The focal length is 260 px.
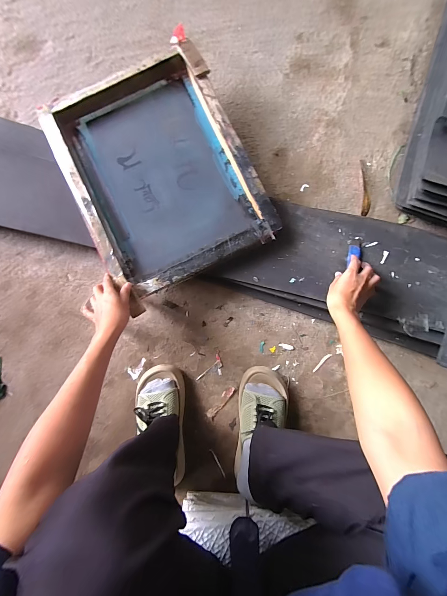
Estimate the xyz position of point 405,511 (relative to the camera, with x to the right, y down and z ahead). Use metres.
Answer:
(0.139, 0.162, 0.199)

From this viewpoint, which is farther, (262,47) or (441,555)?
(262,47)

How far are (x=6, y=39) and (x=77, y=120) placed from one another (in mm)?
371

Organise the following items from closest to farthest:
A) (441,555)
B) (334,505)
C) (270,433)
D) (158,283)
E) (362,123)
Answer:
(441,555), (334,505), (270,433), (158,283), (362,123)

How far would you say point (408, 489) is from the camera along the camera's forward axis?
208mm

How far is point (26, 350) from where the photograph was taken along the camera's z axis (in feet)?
1.956

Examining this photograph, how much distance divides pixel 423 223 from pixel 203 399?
648mm

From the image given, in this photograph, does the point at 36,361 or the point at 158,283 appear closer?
the point at 158,283

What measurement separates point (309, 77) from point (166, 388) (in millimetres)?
819

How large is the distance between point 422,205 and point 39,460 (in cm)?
74.5

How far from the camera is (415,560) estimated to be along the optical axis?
180 millimetres

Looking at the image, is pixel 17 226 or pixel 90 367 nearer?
pixel 90 367

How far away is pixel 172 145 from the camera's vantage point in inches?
22.51

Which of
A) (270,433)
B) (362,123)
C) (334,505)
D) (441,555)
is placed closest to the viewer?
(441,555)

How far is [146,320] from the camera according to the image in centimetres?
60.3

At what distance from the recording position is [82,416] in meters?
0.329

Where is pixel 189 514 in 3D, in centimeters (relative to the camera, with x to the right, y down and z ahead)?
(-6.2, 39.3, 47.4)

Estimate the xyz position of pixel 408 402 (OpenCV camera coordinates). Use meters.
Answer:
(0.193, 0.109, 0.273)

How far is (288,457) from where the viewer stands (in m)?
0.413

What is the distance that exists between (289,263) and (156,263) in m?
0.282

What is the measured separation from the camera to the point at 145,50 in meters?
0.661

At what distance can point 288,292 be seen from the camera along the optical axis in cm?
54.2

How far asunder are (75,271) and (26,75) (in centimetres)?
52.3
